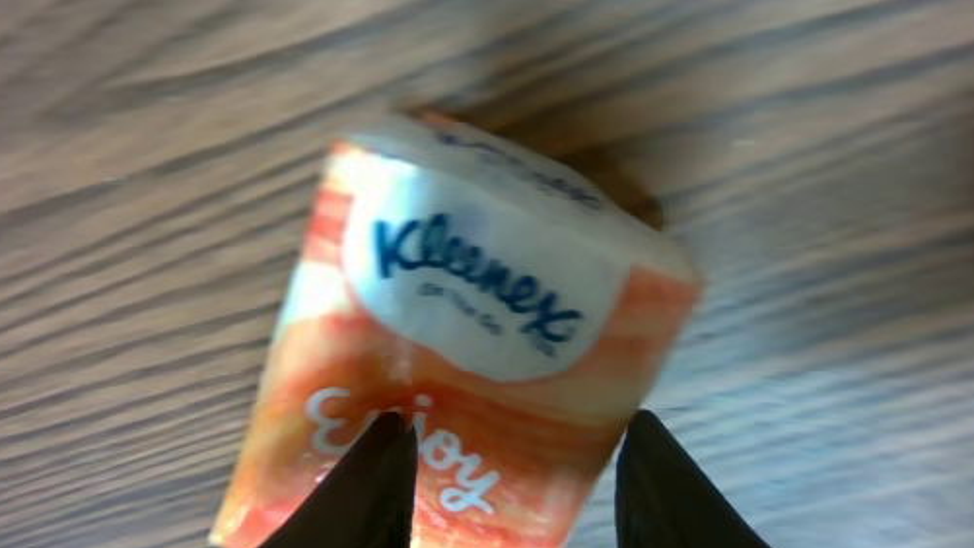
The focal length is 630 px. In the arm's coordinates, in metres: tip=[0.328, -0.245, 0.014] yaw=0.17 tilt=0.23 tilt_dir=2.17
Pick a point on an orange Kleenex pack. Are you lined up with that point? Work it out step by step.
Orange Kleenex pack: pixel (490, 302)
Going straight down, the gripper lands at: (500, 448)
Offset right in the picture ≈ -0.002 m
Offset up in the picture ≈ 0.027 m
Picture right, in the arm's axes = (cos(yaw), sin(yaw)) = (cos(0.17), sin(0.17)) = (0.986, 0.169)
Picture up, in the arm's axes = (-sin(yaw), cos(yaw)) = (-0.169, 0.986)
Move = offset right · picture right + offset up · picture up = -0.002 · (0.986, 0.169) + 0.027 · (-0.169, 0.986) = (-0.007, 0.026) m
New position = tip + move = (0.328, -0.245) + (-0.007, 0.026) = (0.321, -0.219) m
Length of the move = √((-0.007)² + 0.026²) = 0.027 m
Lined up (within 0.02 m)? 0.027 ≥ 0.02, so no
